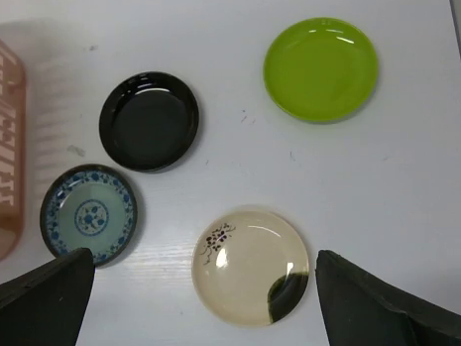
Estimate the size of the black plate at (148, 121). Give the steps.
True size ≈ 14.7 cm
Opposite edges: (149, 72), (149, 171)
Size in the image = 171 - 72 = 99 px
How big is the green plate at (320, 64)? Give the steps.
True size ≈ 15.1 cm
Opposite edges: (264, 69), (377, 69)
Size in the image = 377 - 264 = 113 px
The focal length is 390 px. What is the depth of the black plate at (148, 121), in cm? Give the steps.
Depth = focal length · true size / size in the image = 390 · 14.7 / 99 = 57.9 cm
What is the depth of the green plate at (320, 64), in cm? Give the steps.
Depth = focal length · true size / size in the image = 390 · 15.1 / 113 = 52.1 cm
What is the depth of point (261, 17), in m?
0.570
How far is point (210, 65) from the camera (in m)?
0.573
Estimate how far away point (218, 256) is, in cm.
52.3
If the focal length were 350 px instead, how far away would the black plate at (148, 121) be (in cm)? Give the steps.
Depth = focal length · true size / size in the image = 350 · 14.7 / 99 = 52.0 cm
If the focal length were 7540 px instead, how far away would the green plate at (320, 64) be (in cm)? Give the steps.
Depth = focal length · true size / size in the image = 7540 · 15.1 / 113 = 1007.6 cm
